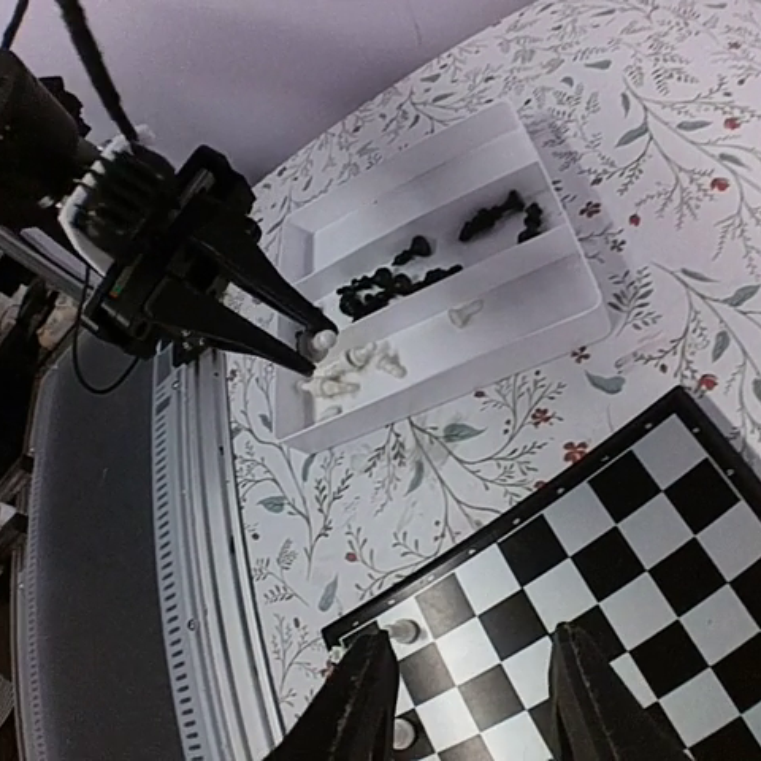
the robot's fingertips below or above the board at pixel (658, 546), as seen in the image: Below.
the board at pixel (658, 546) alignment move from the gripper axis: Right 10.4 cm, down 10.8 cm.
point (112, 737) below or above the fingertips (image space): Below.
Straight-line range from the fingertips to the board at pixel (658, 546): 20.5 cm.
